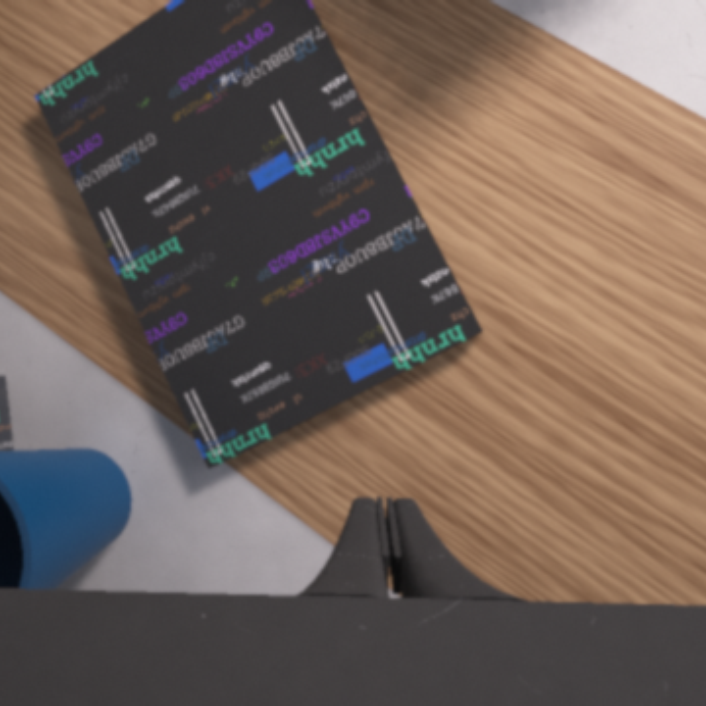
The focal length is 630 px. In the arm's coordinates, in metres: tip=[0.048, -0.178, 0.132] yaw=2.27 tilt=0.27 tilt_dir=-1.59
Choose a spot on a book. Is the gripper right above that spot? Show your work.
Book: at (253, 216)
Where the gripper would land: (416, 457)
Gap right in the picture ≈ -0.067 m
Gap up in the picture ≈ 0.096 m
Picture right, in the arm's axes = (cos(yaw), sin(yaw)) = (cos(2.27), sin(2.27)) = (-0.644, 0.765)
Picture up, in the arm's axes = (-sin(yaw), cos(yaw)) = (-0.765, -0.644)
Move = gap right * picture right + gap up * picture up = -0.067 * (-0.644, 0.765) + 0.096 * (-0.765, -0.644) = (-0.030, -0.113) m
Goal = tip + move = (0.048, -0.178) + (-0.030, -0.113) = (0.018, -0.291) m
Distance to move = sqrt((-0.030)^2 + (-0.113)^2) = 0.117 m
Lined up (within 0.02 m)? 0.117 >= 0.02, so no
